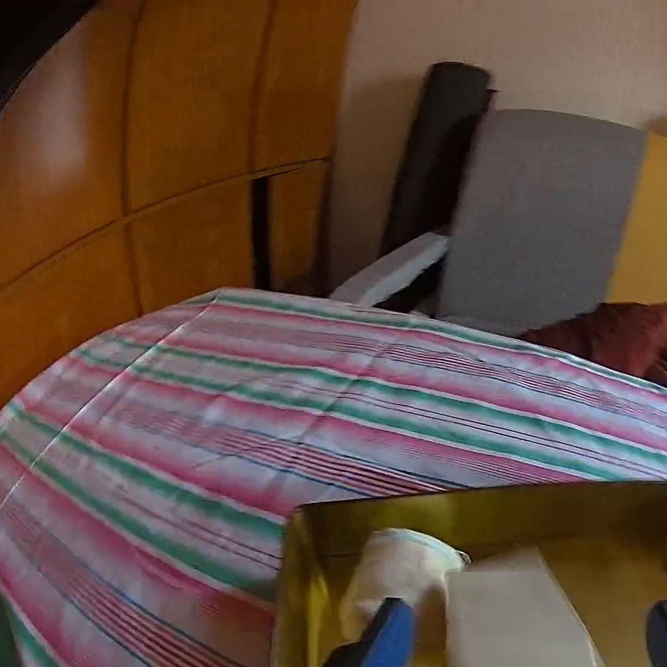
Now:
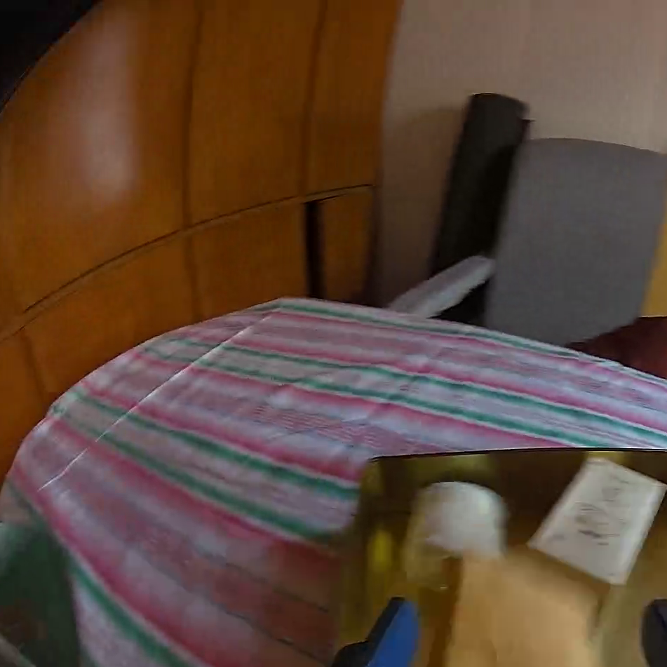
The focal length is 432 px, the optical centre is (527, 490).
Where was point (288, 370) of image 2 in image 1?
[223, 376]
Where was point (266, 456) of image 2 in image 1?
[197, 486]
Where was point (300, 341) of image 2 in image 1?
[236, 340]
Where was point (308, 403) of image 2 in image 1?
[241, 417]
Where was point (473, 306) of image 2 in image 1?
[426, 286]
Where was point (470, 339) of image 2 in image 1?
[419, 332]
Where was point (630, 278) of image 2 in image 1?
[593, 258]
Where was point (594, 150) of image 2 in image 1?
[561, 123]
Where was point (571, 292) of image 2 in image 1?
[531, 272]
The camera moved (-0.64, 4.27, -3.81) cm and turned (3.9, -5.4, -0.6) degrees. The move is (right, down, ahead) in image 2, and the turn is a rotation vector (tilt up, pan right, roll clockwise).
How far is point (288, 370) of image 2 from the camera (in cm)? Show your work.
Same point in image 1: (223, 376)
Lens distortion: too large to triangulate
Depth by eye ≈ 43.9 cm
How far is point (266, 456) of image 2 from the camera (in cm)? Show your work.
Same point in image 1: (197, 486)
Lens distortion: too large to triangulate
Depth by eye ≈ 33.0 cm
